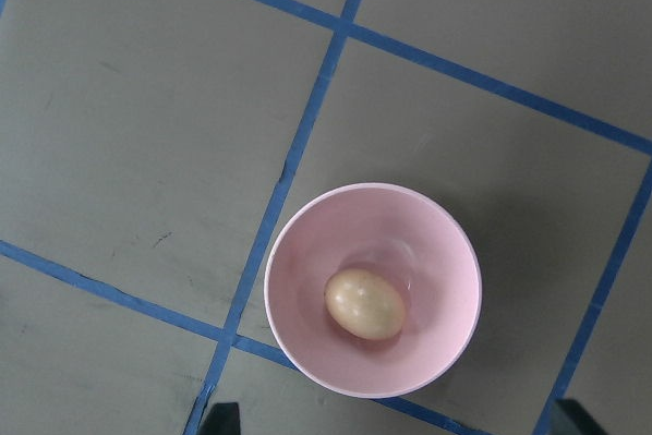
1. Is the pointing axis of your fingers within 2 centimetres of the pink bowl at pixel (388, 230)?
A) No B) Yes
A)
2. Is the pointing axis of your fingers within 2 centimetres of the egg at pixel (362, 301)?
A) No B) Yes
B)
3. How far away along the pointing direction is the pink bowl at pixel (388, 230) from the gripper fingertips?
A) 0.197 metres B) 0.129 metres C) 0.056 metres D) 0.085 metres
A)
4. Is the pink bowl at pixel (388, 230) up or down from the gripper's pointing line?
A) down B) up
B)
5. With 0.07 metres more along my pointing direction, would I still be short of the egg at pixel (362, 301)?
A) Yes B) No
A)
